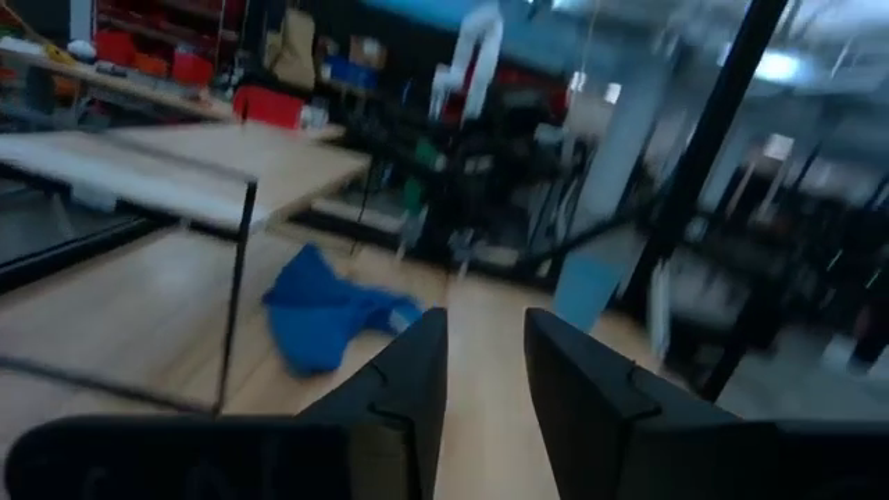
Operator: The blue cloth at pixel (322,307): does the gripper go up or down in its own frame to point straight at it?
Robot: down
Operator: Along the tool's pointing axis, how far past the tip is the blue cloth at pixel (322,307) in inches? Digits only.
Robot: 13.4
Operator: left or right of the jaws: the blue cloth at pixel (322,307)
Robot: left
